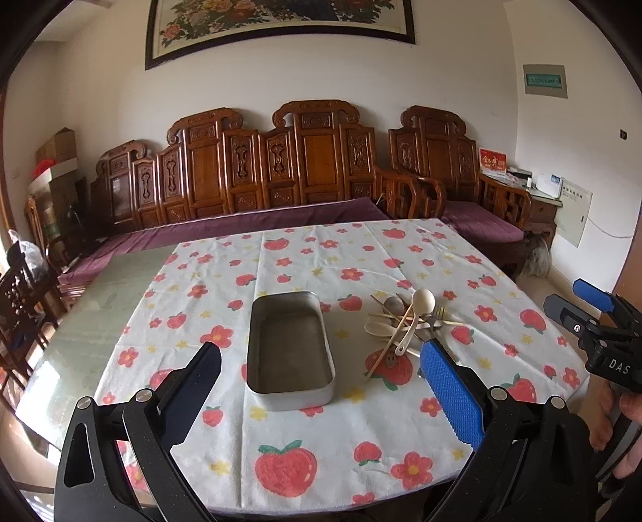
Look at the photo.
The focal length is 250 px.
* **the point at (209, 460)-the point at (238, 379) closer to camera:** point at (209, 460)
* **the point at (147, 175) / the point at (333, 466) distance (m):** 1.792
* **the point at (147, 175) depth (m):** 1.259
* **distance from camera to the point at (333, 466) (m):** 0.241
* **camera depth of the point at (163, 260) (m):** 0.712
